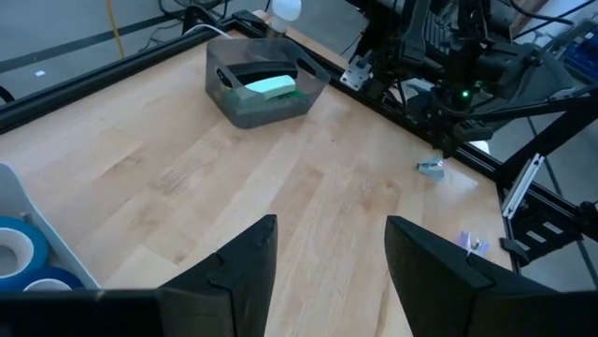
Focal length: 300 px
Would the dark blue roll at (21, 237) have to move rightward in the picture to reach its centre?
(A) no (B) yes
(B)
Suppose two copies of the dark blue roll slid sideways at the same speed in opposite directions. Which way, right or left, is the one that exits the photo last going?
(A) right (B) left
(A)
